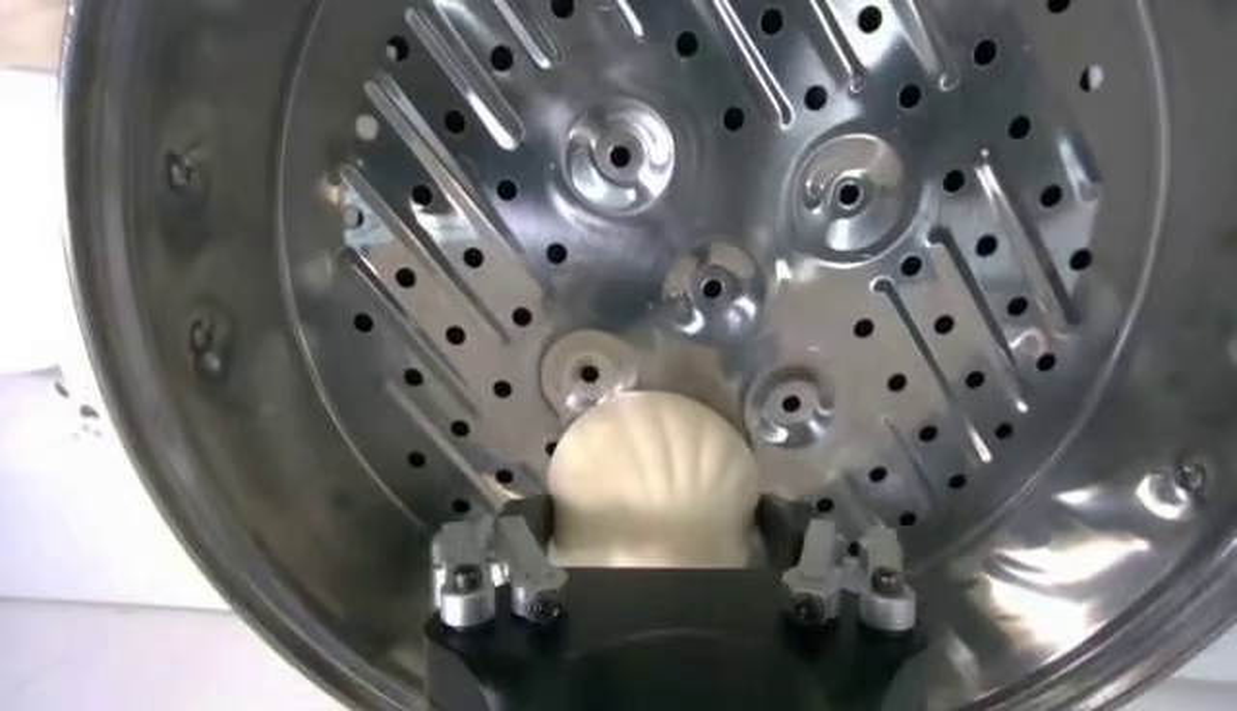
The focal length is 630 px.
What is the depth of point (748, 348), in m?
0.215
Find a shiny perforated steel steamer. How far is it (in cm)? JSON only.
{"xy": [928, 310], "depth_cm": 20.9}
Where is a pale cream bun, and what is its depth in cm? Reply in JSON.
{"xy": [650, 480], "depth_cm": 21.9}
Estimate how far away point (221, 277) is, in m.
0.175
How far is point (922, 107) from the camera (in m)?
0.186
